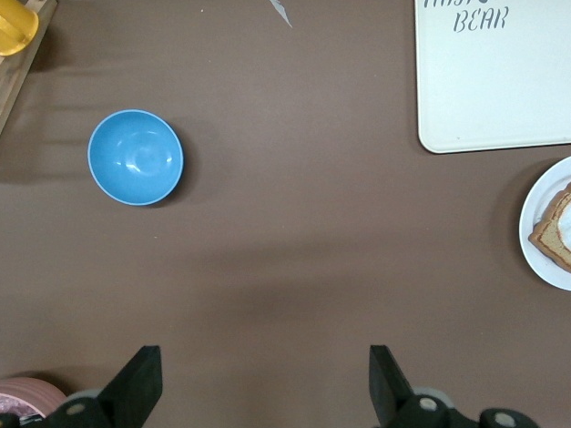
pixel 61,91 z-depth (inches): 21.1
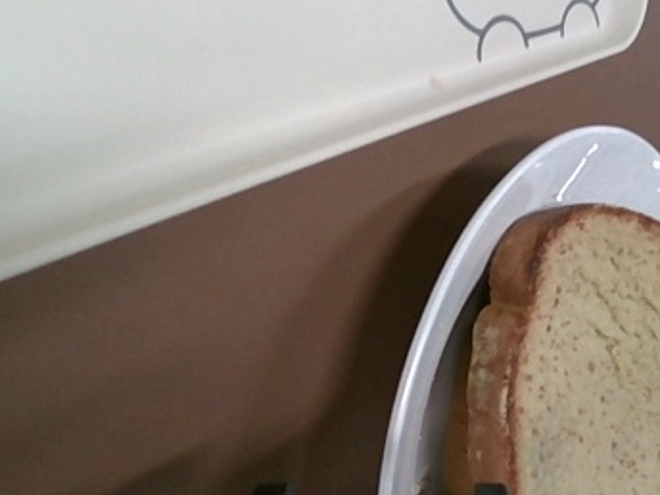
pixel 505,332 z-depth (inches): 8.4
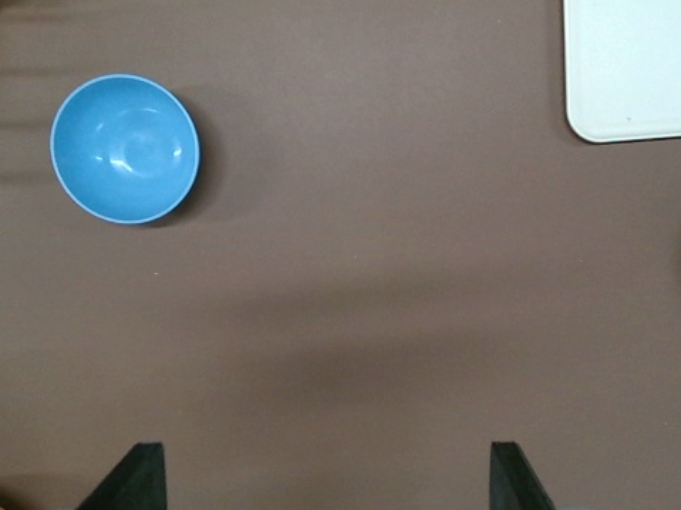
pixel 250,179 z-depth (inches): 21.8
